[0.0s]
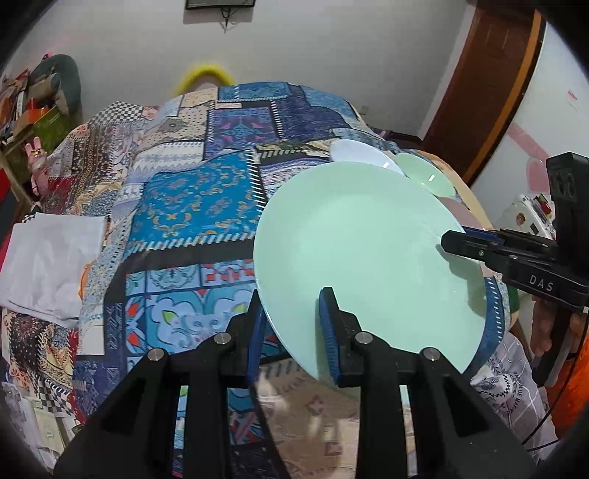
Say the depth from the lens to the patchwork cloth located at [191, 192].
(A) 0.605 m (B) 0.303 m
(B)
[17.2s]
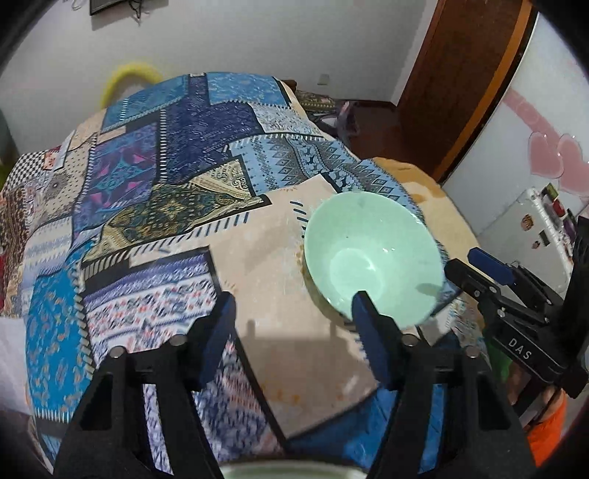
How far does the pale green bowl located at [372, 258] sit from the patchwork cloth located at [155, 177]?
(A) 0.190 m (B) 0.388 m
(B)
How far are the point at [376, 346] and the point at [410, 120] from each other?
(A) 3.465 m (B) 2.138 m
(B)
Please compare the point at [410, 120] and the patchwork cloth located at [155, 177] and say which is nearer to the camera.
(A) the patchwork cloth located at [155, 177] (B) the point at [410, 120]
(A)
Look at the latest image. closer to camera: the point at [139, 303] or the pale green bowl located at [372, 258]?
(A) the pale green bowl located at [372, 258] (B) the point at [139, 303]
(B)
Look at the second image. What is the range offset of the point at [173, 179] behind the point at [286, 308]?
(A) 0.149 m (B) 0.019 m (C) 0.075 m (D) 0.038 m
(A)
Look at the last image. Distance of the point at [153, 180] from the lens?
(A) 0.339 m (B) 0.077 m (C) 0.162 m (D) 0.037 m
(A)
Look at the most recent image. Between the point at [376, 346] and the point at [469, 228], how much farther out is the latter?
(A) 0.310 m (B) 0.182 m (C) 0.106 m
(B)
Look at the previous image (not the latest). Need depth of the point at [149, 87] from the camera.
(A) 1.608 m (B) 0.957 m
(B)
